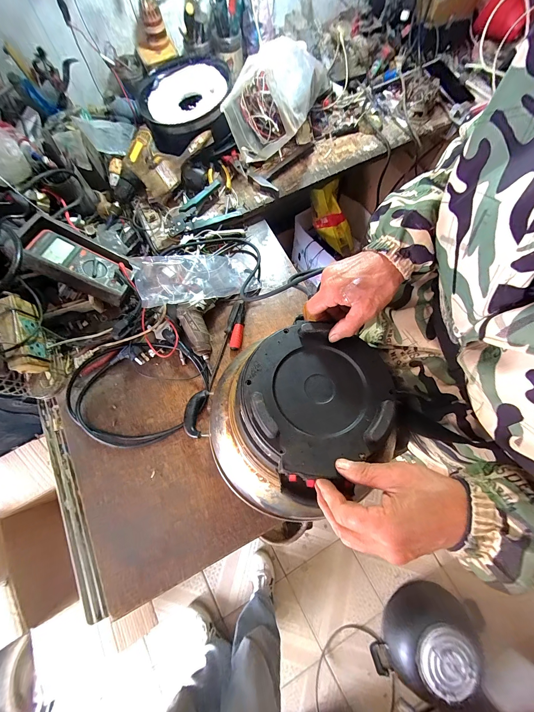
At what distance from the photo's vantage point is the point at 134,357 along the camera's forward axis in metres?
0.551

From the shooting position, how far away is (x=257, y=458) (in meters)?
0.353

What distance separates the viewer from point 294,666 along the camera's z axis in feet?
3.338

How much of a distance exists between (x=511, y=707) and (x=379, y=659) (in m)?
0.396

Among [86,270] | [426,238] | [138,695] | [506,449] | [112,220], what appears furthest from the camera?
[138,695]

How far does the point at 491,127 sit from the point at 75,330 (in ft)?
2.406

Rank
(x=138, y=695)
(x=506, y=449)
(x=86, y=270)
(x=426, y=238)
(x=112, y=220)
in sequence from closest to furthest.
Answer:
1. (x=506, y=449)
2. (x=426, y=238)
3. (x=86, y=270)
4. (x=112, y=220)
5. (x=138, y=695)

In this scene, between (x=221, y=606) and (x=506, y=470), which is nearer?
(x=506, y=470)

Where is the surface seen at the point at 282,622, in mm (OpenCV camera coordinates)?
(61, 1050, 1043)

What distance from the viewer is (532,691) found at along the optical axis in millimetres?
876

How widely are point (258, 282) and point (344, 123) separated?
589mm

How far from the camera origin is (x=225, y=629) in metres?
1.024

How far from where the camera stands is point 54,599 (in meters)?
0.887

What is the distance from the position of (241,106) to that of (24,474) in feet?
4.290

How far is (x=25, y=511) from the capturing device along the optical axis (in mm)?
977

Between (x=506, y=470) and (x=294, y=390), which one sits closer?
(x=506, y=470)

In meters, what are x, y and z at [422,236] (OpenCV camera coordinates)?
(0.168, -0.129, 0.286)

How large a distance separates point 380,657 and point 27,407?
4.874 feet

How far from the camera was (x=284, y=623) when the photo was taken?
3.424 ft

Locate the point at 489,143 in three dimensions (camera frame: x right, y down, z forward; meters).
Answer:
(0.181, -0.172, 0.215)

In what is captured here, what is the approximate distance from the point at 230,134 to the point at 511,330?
808 mm

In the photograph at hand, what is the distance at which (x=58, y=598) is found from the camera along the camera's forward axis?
0.894 meters

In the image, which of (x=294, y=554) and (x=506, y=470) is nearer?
(x=506, y=470)
